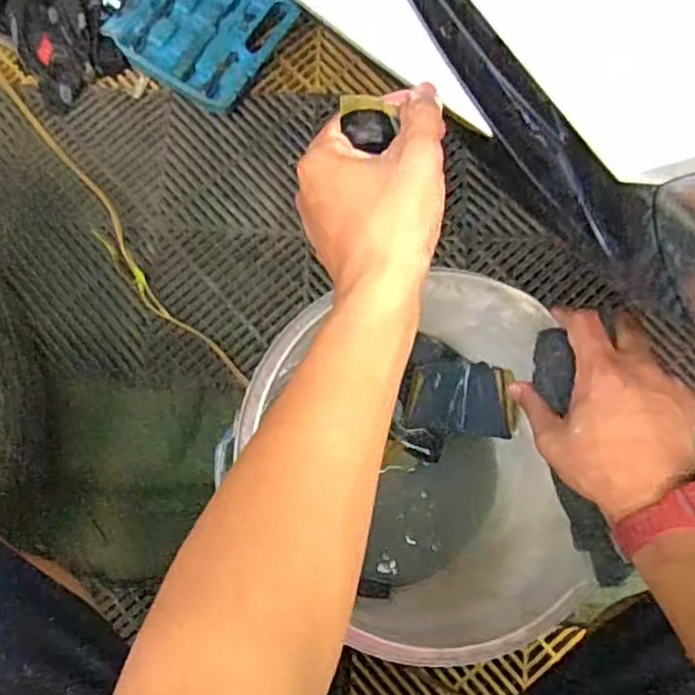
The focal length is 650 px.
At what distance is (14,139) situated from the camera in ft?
2.746

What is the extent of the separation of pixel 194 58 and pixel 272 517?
0.774 meters

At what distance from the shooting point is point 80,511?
2.423 ft

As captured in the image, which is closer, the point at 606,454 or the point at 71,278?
the point at 606,454

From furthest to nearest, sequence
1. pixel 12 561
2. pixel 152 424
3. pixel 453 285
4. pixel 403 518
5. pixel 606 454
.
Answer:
pixel 152 424 → pixel 403 518 → pixel 453 285 → pixel 606 454 → pixel 12 561

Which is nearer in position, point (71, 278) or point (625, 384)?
point (625, 384)

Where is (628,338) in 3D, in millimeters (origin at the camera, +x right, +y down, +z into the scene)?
(195, -3, 500)

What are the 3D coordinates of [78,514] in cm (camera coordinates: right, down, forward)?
(-33.0, 20.5, 73.6)

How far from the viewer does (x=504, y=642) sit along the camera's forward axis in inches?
19.01

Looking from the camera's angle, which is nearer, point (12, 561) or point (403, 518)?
point (12, 561)

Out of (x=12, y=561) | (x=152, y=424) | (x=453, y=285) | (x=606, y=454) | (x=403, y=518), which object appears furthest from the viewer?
(x=152, y=424)

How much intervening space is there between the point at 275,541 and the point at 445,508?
0.436 meters

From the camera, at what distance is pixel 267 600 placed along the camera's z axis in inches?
10.29

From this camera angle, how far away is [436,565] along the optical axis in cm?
67.1

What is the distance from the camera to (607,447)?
1.503ft

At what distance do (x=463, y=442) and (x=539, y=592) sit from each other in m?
0.192

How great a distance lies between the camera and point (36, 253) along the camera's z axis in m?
0.790

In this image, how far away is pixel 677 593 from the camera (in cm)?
39.3

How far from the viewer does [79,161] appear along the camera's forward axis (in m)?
0.836

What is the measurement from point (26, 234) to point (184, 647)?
70.6 cm

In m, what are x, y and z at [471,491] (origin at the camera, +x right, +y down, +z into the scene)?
(0.123, 0.152, 0.683)

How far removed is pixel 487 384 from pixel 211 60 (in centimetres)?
57.1

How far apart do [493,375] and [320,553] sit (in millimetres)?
387
